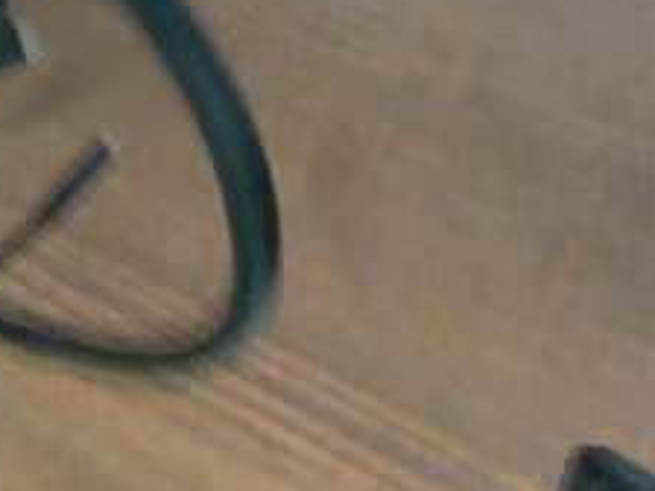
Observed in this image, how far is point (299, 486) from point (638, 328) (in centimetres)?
15.2

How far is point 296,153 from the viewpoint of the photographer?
1.421ft

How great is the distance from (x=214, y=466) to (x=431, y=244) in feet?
0.430

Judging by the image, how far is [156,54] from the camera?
0.446 m

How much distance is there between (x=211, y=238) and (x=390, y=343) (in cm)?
8.9

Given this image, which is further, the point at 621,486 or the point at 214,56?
the point at 214,56

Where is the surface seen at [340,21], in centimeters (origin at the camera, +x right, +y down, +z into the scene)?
(0.6, -10.6, 45.0)

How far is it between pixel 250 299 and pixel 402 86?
12.1 cm

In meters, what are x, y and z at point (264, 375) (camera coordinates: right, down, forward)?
(-0.028, 0.054, 0.408)

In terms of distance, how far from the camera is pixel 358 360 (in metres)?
0.410

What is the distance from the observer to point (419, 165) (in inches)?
16.99

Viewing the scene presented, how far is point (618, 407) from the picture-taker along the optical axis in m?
0.406

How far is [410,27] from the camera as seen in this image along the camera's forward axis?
0.449 metres

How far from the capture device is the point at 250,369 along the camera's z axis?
40.9cm

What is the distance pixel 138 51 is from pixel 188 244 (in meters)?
0.101

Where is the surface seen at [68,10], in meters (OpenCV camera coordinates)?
(-0.129, -0.117, 0.453)

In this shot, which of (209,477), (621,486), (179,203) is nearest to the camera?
(621,486)

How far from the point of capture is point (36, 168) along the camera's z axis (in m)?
0.431

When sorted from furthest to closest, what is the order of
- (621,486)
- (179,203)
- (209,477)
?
(179,203) → (209,477) → (621,486)

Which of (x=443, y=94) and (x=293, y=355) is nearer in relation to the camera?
(x=293, y=355)

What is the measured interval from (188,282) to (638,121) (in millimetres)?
209

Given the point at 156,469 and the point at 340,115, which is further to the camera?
the point at 340,115

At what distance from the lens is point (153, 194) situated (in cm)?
42.9
